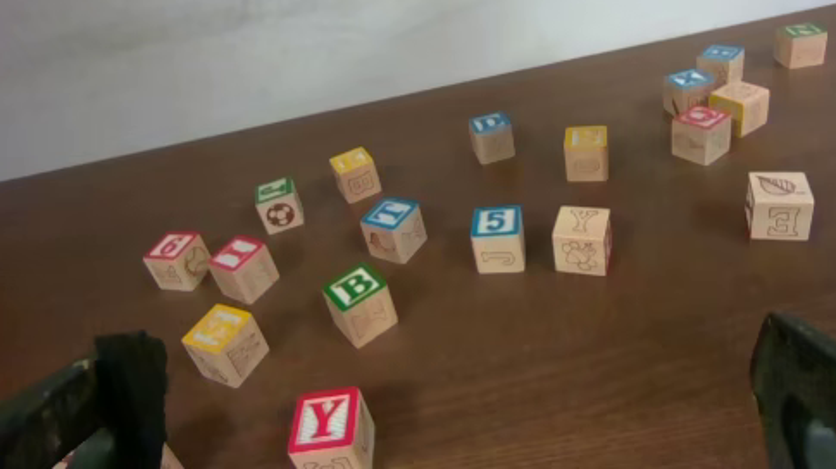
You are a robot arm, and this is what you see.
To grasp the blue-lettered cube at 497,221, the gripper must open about 0.031 metres.
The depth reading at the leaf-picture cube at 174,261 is 0.385 metres.
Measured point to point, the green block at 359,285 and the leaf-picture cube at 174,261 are 0.150 metres apart.
